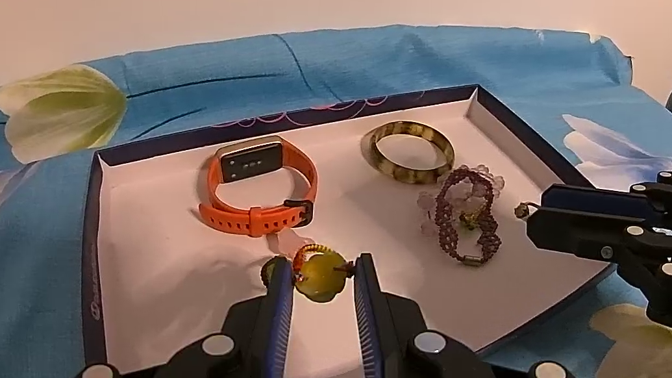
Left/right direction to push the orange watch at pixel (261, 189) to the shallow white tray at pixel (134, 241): left.
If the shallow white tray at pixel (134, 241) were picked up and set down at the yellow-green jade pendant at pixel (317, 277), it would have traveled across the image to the right.
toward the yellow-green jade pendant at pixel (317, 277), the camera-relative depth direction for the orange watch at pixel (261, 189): closer
